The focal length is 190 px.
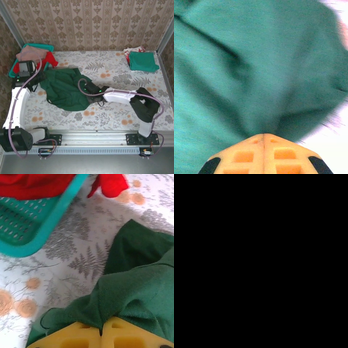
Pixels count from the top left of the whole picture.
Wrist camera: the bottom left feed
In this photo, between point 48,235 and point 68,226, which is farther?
point 68,226

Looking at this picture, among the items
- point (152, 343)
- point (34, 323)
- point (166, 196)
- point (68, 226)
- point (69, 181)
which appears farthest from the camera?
point (166, 196)

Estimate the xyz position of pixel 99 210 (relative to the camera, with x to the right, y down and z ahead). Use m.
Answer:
(0.025, -0.100, 0.374)

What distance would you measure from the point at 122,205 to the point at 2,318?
300mm

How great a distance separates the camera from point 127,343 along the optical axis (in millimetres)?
72

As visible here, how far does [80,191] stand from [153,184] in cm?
18.2

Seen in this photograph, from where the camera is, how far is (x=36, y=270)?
1.040 feet

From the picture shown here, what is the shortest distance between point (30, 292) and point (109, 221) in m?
0.20

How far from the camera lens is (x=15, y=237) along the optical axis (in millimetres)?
320

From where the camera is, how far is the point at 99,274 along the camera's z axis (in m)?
0.34

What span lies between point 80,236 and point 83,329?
28.3cm

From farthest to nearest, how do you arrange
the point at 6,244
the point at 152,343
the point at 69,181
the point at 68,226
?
the point at 68,226, the point at 69,181, the point at 6,244, the point at 152,343

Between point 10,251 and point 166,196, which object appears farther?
point 166,196

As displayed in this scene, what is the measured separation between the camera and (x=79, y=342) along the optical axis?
0.07 m

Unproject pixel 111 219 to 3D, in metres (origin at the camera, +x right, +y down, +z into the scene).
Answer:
(0.049, -0.084, 0.376)

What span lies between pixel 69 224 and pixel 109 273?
11.6 centimetres

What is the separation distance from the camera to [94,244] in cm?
35.3

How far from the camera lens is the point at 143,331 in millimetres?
73

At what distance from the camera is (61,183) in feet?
1.04

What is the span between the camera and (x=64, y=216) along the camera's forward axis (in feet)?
1.16

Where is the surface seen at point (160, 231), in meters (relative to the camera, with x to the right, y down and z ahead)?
(0.158, -0.063, 0.399)

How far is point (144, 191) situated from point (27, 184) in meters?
0.26

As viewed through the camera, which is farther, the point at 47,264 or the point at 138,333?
the point at 47,264
